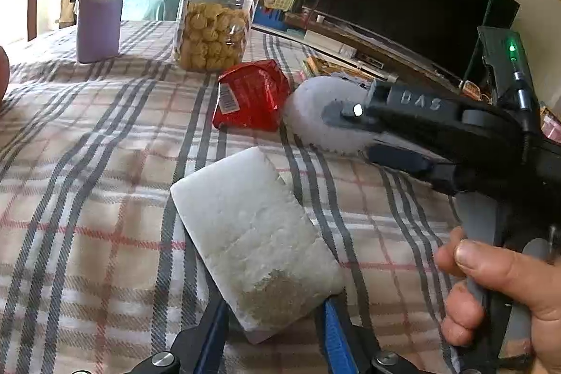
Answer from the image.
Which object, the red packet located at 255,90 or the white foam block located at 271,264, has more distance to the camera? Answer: The red packet is the more distant one.
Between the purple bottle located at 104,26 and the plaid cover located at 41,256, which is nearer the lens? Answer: The plaid cover, by the look of it.
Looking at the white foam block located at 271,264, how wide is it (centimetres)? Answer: 5.0 centimetres wide.
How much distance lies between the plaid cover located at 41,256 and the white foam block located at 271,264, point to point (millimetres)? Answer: It's about 111 millimetres.
